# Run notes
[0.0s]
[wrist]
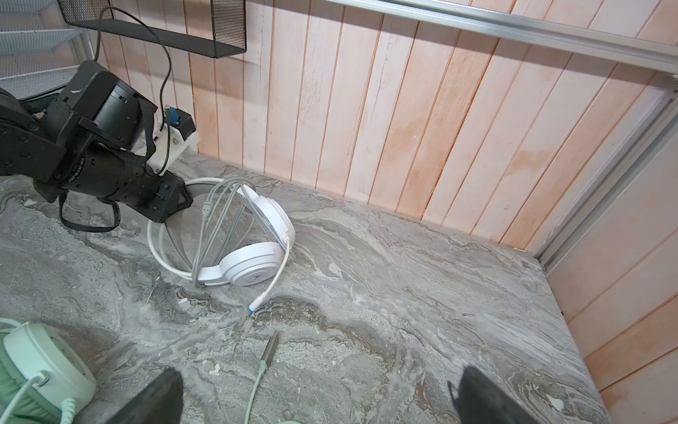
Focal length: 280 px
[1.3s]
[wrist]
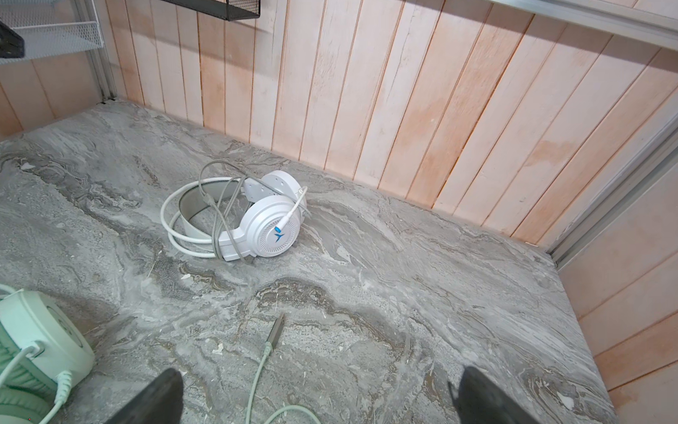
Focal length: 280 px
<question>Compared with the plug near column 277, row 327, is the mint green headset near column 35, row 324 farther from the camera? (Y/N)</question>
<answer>N</answer>
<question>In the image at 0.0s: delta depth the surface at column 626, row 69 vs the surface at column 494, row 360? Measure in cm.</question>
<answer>7 cm</answer>
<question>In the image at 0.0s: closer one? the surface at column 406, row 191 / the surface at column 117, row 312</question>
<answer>the surface at column 117, row 312</answer>
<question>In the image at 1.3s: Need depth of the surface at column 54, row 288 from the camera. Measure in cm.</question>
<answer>33 cm</answer>
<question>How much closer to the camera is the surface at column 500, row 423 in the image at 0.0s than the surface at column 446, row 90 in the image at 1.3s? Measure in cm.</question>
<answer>50 cm</answer>
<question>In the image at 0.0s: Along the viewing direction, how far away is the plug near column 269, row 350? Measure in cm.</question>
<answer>37 cm</answer>
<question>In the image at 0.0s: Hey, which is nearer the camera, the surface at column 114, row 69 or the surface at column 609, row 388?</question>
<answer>the surface at column 609, row 388</answer>
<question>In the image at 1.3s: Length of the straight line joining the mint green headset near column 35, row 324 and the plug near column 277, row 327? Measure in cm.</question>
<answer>23 cm</answer>
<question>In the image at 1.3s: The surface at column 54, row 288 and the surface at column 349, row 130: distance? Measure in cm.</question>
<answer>57 cm</answer>
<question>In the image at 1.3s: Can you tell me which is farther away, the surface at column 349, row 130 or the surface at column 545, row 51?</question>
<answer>the surface at column 349, row 130</answer>
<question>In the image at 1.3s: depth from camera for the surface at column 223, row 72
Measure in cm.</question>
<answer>66 cm</answer>
